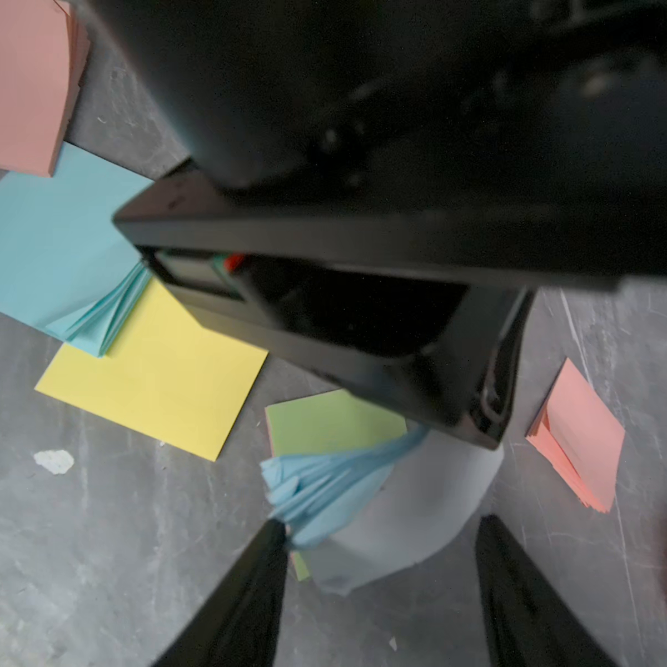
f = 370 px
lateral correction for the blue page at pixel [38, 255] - left
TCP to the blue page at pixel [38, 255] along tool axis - 3.6 in
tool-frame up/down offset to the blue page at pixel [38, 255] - up: 1.6 in
